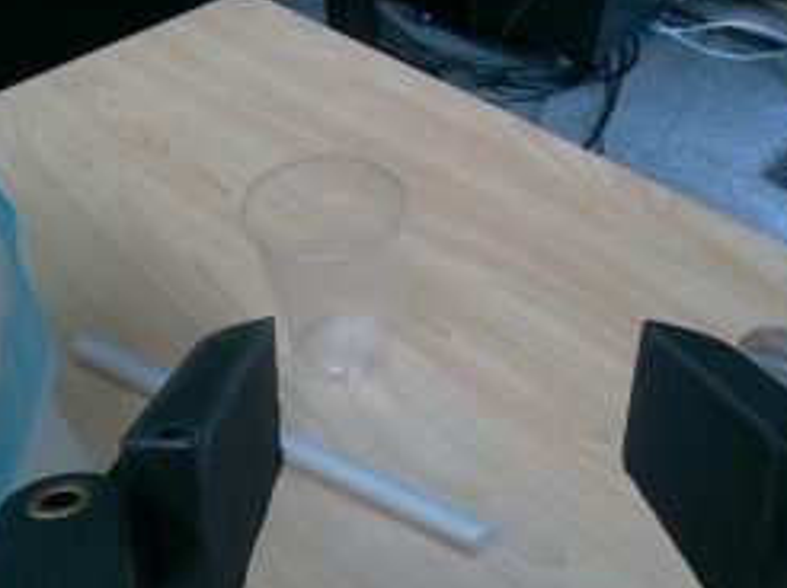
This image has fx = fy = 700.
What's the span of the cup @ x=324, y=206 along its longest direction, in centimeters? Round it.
~10 cm
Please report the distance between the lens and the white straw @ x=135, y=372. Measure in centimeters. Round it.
~36 cm
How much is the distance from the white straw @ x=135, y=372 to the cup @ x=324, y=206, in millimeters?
~131 mm
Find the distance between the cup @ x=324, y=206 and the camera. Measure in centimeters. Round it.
~33 cm
